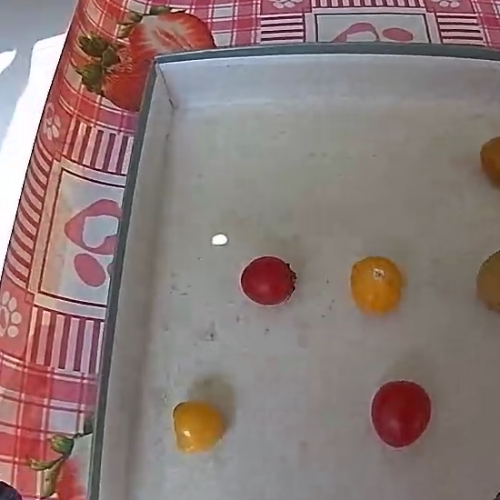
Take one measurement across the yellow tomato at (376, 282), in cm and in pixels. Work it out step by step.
Actual size ≈ 2.2 cm
Edge pixels: (376, 256), (376, 315)
Apparent size = 315 - 256 = 59 px
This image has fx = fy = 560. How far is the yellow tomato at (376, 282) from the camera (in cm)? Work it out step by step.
Depth = focal length · actual size / apparent size = 560 · 2.2 / 59 = 20.9 cm
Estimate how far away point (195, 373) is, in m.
0.225
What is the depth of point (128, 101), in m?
0.270
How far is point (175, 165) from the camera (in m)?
0.260
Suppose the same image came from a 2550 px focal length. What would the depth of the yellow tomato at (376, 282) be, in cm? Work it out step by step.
Depth = focal length · actual size / apparent size = 2550 · 2.2 / 59 = 95.1 cm
